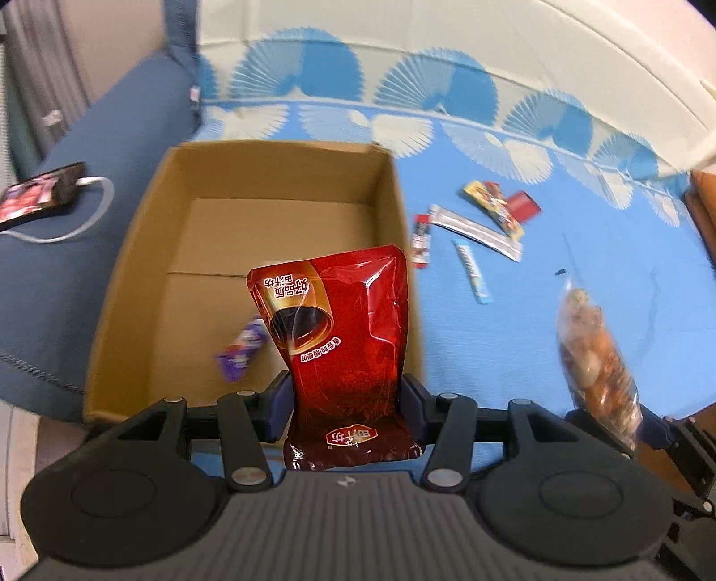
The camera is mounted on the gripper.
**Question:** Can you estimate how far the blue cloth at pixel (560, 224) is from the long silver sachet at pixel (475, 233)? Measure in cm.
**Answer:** 20.9

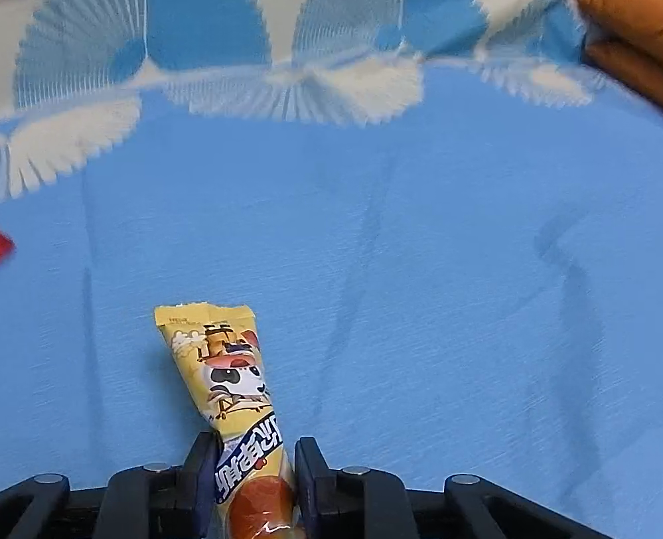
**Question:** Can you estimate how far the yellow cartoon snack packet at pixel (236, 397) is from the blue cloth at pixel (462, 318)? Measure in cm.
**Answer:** 14.0

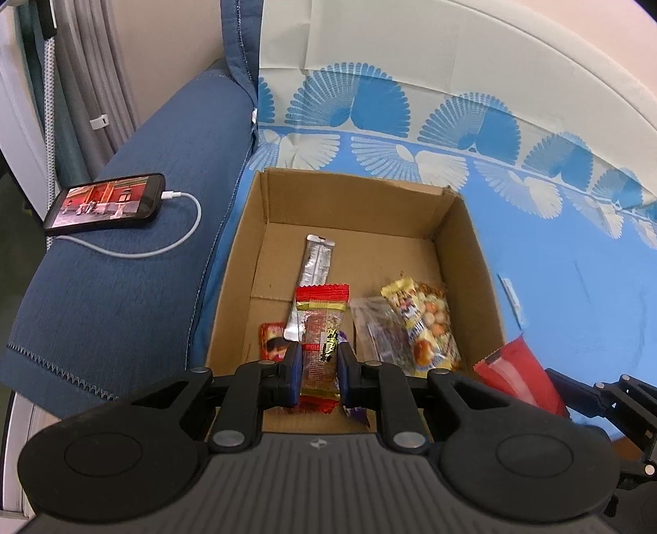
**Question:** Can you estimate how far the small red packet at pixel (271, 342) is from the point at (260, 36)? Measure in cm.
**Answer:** 55.0

